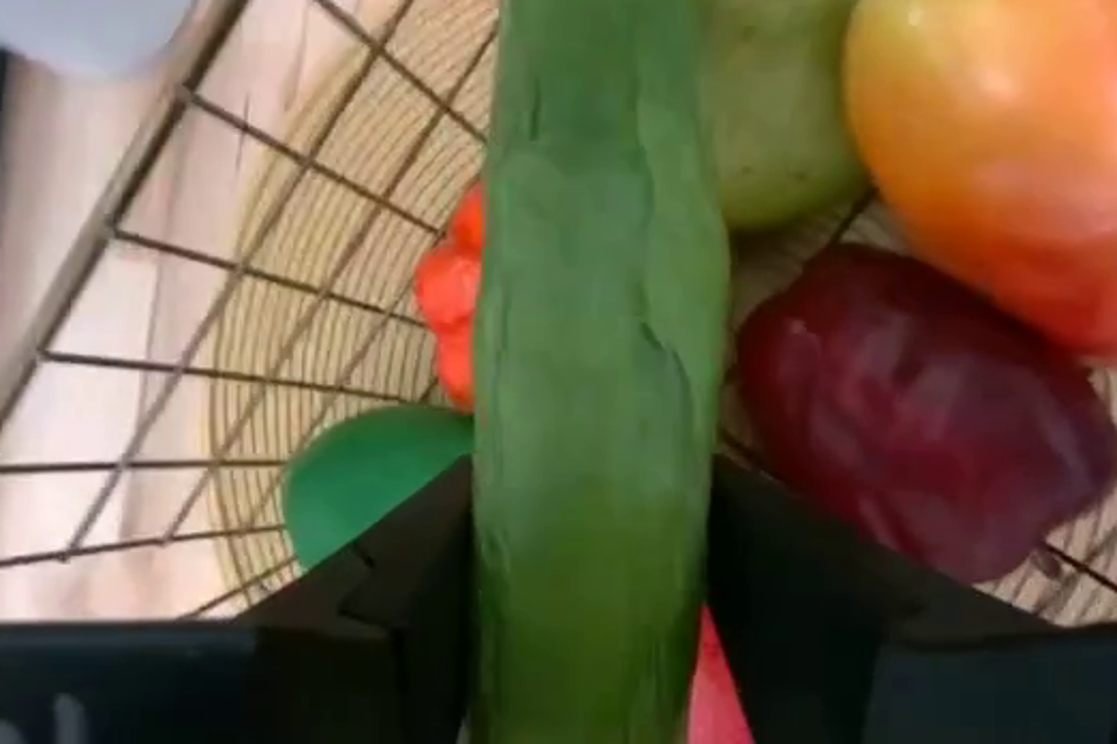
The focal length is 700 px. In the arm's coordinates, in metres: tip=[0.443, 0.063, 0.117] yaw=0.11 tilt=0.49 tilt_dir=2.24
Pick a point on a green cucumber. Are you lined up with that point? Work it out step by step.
Green cucumber: pixel (602, 338)
Going straight down, the gripper lands at: (585, 487)
Offset right in the picture ~ 0.009 m
Offset up in the picture ~ 0.020 m
Picture right, in the arm's axes = (cos(yaw), sin(yaw)) = (cos(0.11), sin(0.11)) = (0.994, 0.110)
Picture up, in the arm's axes = (-sin(yaw), cos(yaw)) = (-0.110, 0.994)
Move = offset right * picture right + offset up * picture up = 0.009 * (0.994, 0.110) + 0.020 * (-0.110, 0.994) = (0.007, 0.021) m
Goal = tip + move = (0.443, 0.063) + (0.007, 0.021) = (0.450, 0.084) m
Length of the move = sqrt(0.007**2 + 0.021**2) = 0.022 m
Lined up (within 0.02 m)? 0.022 >= 0.02, so no
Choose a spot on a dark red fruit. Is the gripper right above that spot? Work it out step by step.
Dark red fruit: pixel (923, 405)
Going straight down, the gripper lands at: (585, 487)
Offset right in the picture ~ 0.061 m
Offset up in the picture ~ 0.012 m
Picture right, in the arm's axes = (cos(yaw), sin(yaw)) = (cos(0.11), sin(0.11)) = (0.994, 0.110)
Picture up, in the arm's axes = (-sin(yaw), cos(yaw)) = (-0.110, 0.994)
Move = offset right * picture right + offset up * picture up = 0.061 * (0.994, 0.110) + 0.012 * (-0.110, 0.994) = (0.059, 0.019) m
Goal = tip + move = (0.443, 0.063) + (0.059, 0.019) = (0.502, 0.082) m
Length of the move = sqrt(0.059**2 + 0.019**2) = 0.062 m
Lined up (within 0.02 m)? 0.062 >= 0.02, so no
